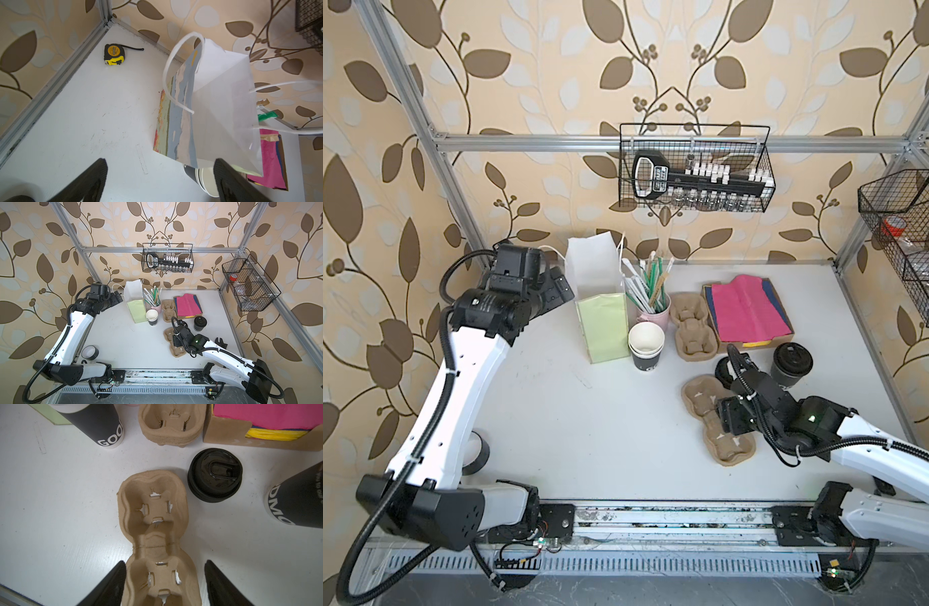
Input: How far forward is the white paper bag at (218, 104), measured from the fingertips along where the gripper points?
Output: Estimated 19.2 centimeters.
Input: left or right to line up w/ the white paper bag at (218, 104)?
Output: right
